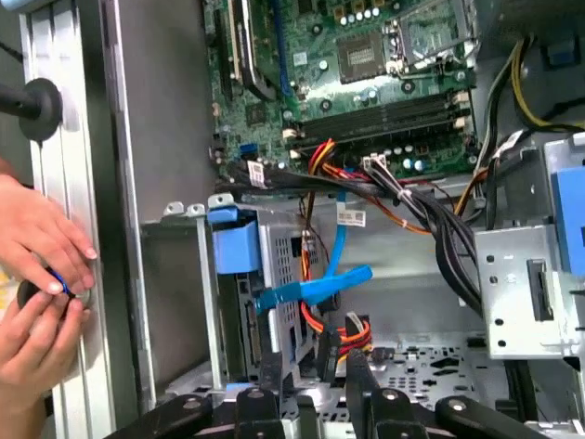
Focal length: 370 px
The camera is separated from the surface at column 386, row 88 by 33.1 cm.
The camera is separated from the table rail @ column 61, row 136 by 47.9 cm.
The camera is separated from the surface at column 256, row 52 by 29.9 cm.
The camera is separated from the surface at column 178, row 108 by 33.0 cm.
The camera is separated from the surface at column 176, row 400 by 10.8 cm.
